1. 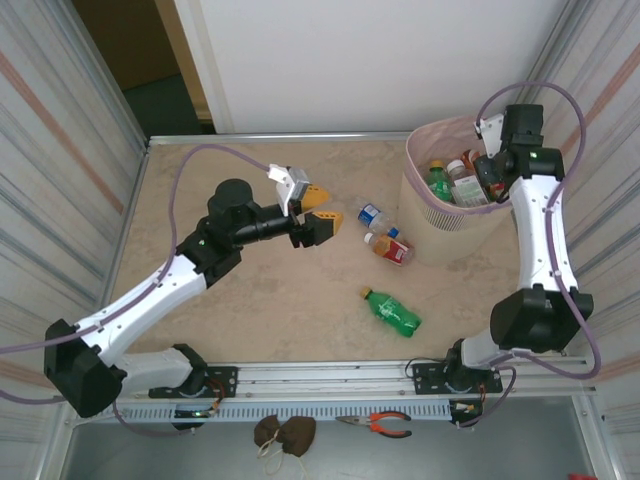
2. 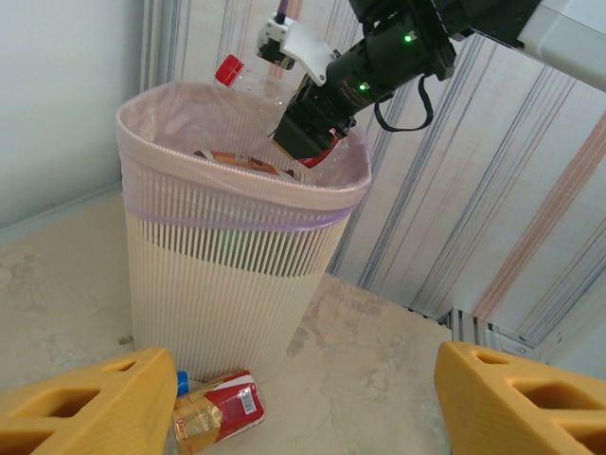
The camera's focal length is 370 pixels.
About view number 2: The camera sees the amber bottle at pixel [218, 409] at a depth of 372 mm.
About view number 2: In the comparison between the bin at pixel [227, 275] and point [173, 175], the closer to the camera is point [173, 175].
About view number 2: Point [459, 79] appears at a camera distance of 573 mm.
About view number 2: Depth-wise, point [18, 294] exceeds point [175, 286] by 121 mm.
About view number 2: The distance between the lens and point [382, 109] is 631 mm.
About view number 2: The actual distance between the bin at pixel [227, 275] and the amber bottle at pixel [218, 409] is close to 141 mm.
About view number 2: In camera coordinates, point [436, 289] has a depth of 728 mm.
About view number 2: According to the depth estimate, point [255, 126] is 509 mm from the camera.
